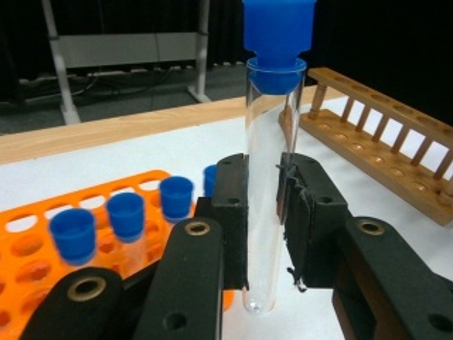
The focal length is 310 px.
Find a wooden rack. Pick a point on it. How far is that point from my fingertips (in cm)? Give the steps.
Where the fingertips would meet: at (262, 190), depth ~ 11.4 cm
Wooden rack: at (435, 194), depth ~ 34.5 cm
Ahead = object depth - fingertip depth = 34.5 - 11.4 = 23.1 cm
Right of the fingertips ~ 21.5 cm
Down from the fingertips ~ 2.0 cm
Straight-line distance = sqrt(ahead**2 + right**2 + down**2) = sqrt(23.1**2 + 21.5**2 + 2.0**2) = 31.6 cm
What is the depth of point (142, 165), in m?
0.34
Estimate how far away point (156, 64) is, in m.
2.17
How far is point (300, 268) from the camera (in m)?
0.08
